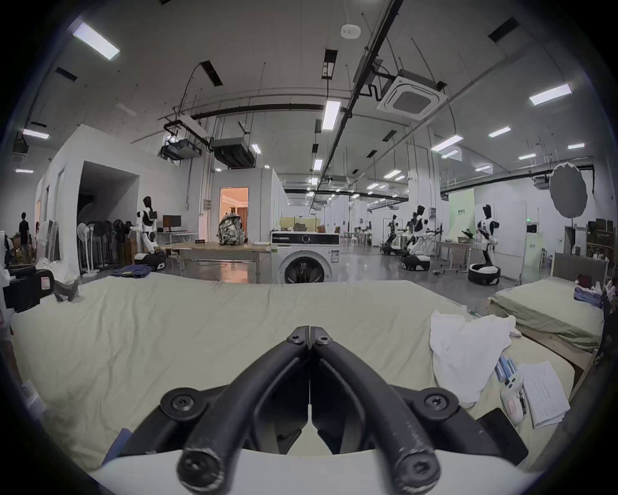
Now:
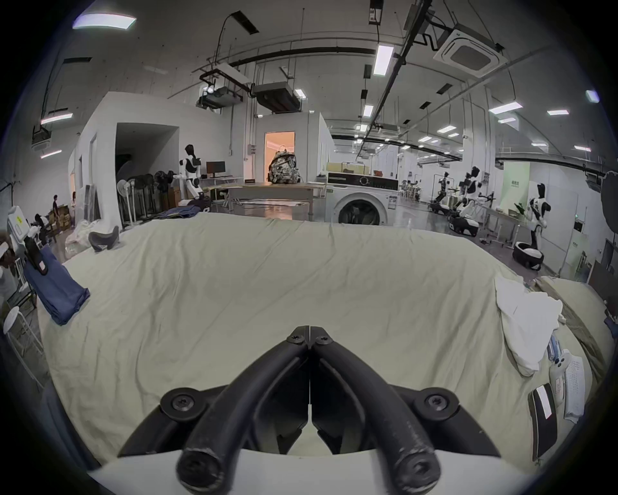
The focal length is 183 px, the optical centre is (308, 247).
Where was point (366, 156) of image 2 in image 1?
[319, 208]
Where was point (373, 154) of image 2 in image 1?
[326, 205]
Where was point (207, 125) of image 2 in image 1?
[166, 177]
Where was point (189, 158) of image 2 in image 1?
[146, 210]
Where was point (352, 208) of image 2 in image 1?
[300, 264]
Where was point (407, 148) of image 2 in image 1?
[357, 196]
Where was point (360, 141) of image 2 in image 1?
[312, 194]
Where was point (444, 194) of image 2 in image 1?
[393, 235]
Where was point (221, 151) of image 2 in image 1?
[178, 204]
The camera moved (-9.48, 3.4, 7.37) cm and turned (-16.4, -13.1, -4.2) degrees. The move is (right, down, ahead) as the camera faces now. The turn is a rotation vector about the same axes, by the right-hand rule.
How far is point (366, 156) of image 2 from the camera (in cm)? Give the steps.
In image 1: (319, 208)
Lens distortion: too large to triangulate
Depth by eye ≈ 670.1 cm
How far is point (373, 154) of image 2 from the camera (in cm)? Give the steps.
In image 1: (326, 205)
Lens distortion: too large to triangulate
Depth by eye ≈ 656.6 cm
